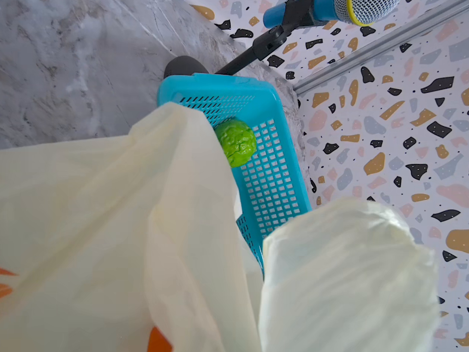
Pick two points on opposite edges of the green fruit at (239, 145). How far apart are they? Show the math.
Real size ≈ 6.8 cm
Edge pixels: (228, 120), (247, 161)
Size in pixels = sqrt((247 - 228)^2 + (161 - 120)^2) = 45 px
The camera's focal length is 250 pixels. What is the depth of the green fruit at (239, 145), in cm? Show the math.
Depth = focal length * real size / size in pixels = 250 * 6.8 / 45 = 37.8 cm
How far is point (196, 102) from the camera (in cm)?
29.2
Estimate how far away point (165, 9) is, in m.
0.401
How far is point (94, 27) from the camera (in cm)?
30.2
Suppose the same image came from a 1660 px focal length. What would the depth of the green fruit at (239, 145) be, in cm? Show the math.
Depth = focal length * real size / size in pixels = 1660 * 6.8 / 45 = 250.8 cm
